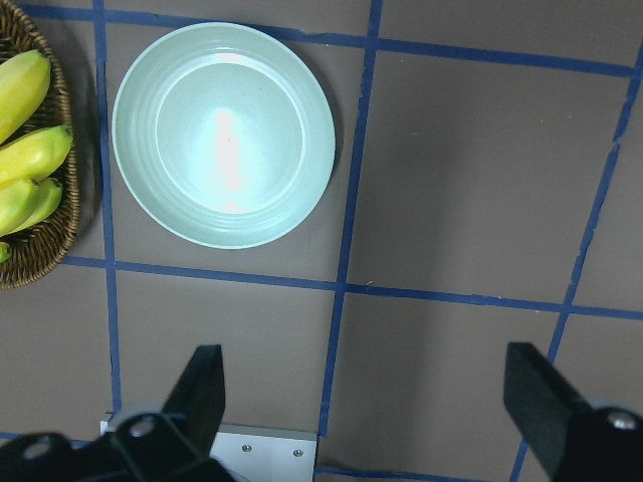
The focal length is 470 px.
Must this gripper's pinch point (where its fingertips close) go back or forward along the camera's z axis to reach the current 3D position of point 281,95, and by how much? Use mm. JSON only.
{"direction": "forward", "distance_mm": 257}

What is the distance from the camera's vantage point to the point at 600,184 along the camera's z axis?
448mm

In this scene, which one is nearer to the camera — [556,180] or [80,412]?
[556,180]

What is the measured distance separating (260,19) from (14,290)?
37.6 cm

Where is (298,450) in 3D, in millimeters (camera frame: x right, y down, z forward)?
(-36, 246, 546)

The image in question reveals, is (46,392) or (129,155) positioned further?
(46,392)

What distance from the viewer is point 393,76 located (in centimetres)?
41.8

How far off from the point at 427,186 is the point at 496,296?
142mm

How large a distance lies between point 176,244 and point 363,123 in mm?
220

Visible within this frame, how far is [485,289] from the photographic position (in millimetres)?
486

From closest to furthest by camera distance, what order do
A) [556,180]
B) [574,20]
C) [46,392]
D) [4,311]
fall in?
[574,20], [556,180], [4,311], [46,392]

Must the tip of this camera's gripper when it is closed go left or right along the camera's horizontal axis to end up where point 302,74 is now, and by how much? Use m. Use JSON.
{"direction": "left", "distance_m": 0.034}

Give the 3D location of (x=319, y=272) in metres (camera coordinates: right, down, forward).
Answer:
(-0.010, 0.034, 0.481)

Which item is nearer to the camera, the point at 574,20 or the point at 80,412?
the point at 574,20

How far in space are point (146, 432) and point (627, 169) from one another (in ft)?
1.585

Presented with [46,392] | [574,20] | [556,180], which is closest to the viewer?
[574,20]

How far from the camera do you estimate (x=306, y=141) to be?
1.396 ft

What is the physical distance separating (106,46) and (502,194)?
0.387 m

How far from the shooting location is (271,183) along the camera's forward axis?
44.2 cm

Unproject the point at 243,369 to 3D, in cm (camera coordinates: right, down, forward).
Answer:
(-9.5, 14.4, 52.1)

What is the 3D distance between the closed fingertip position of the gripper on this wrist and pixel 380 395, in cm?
39.9

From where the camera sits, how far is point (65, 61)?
41.8 cm

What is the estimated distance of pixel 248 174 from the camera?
440 millimetres

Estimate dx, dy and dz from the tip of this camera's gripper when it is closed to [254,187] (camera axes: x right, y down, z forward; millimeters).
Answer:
(-82, -88, 284)

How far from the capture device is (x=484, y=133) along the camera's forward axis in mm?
433

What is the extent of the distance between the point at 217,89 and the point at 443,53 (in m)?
0.202

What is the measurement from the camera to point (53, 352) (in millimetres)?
518
